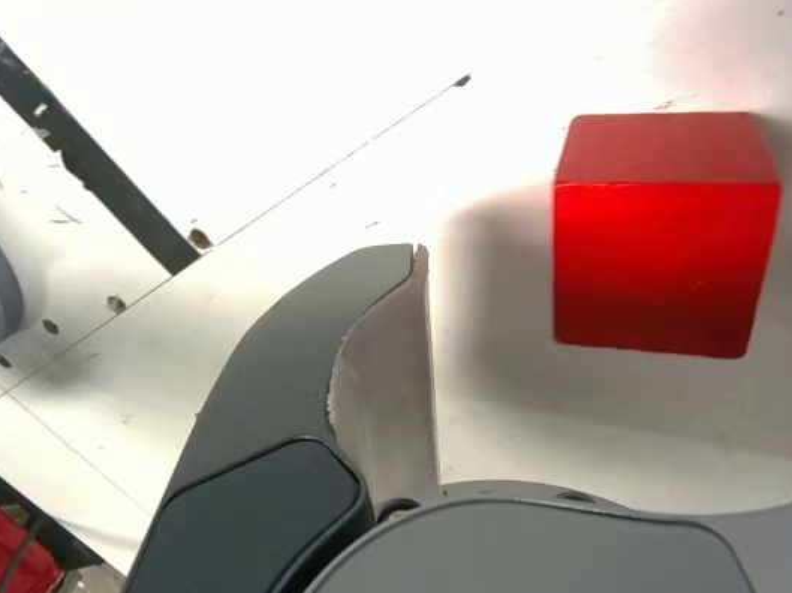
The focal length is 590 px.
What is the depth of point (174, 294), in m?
0.227
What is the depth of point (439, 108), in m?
0.152
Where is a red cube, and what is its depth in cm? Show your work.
Position in the image: (665, 229)
Opposite edges: (553, 235), (774, 235)
Size in the image = 774 - 553 = 221 px
Physical size: about 3.7 cm
Depth = focal length * physical size / size in the image = 590 * 3.7 / 221 = 9.9 cm
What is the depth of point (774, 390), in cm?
17.1
